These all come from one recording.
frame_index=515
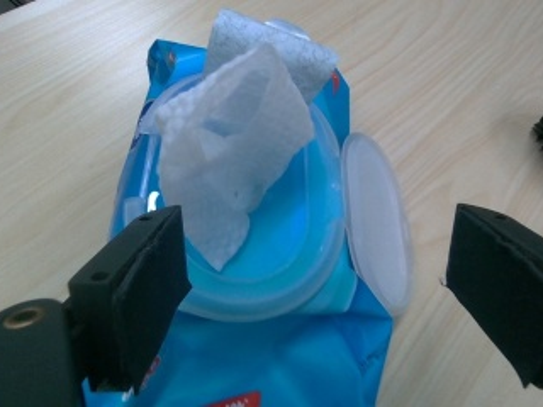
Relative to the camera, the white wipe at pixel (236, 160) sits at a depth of 0.103 m.
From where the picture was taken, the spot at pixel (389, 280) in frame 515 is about 0.166 m away.
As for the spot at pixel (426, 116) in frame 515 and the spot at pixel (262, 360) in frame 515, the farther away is the spot at pixel (426, 116) in frame 515.
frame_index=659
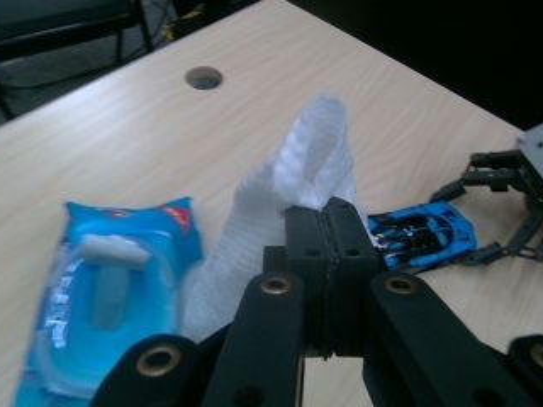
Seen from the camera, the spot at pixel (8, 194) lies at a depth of 0.362 m.
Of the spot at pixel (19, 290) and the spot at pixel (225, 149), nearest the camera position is the spot at pixel (19, 290).
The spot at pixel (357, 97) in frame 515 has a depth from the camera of 0.263 m.
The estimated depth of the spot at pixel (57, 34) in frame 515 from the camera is 0.284 m.
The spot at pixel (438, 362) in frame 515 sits 0.178 m from the camera.
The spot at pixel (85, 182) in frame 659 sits 0.380 m from the camera.
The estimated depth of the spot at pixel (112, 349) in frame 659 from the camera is 0.231 m.
